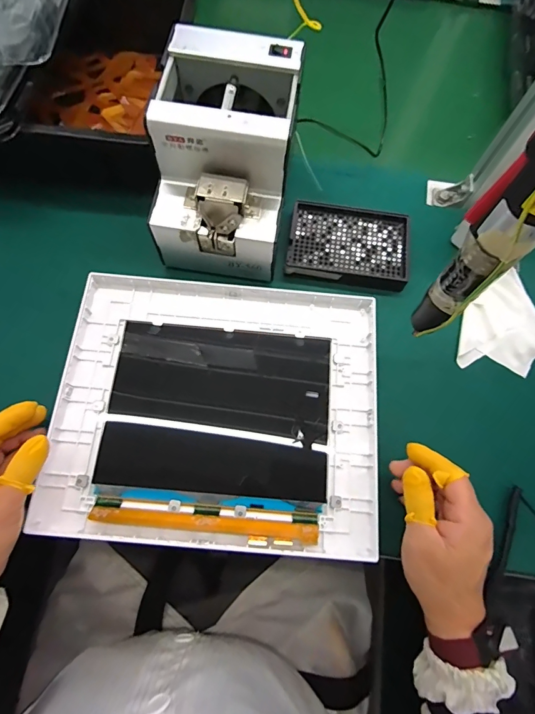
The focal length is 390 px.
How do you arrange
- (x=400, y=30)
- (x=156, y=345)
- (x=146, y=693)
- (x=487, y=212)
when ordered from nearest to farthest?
(x=487, y=212) < (x=146, y=693) < (x=400, y=30) < (x=156, y=345)

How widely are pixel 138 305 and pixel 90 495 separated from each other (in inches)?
7.61

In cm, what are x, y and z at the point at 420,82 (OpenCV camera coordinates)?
(30.0, -53.7, 75.8)

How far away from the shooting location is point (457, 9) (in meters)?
0.663

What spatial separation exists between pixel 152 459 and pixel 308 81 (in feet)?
3.113

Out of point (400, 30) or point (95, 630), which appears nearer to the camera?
point (95, 630)

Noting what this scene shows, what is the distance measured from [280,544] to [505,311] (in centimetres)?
34.4

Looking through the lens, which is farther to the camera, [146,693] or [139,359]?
[139,359]

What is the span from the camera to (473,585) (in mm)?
295

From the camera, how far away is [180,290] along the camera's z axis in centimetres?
41.7

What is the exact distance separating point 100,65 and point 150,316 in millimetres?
412

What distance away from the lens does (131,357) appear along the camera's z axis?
3.997ft

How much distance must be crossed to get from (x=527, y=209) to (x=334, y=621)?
50.0 cm

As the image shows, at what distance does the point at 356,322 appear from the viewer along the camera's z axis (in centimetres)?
41.5

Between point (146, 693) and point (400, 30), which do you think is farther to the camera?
point (400, 30)

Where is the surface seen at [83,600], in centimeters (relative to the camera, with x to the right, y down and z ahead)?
(-24.1, 31.9, 50.6)

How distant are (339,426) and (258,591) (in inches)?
10.63

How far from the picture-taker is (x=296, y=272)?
1.423 ft

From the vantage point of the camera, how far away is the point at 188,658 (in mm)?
339

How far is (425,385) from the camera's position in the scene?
1.359 feet

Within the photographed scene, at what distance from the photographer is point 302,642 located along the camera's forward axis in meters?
0.455

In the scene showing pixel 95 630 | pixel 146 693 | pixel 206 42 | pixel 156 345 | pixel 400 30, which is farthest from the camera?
pixel 156 345

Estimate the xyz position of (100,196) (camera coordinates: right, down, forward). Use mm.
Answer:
(-229, -220, 531)
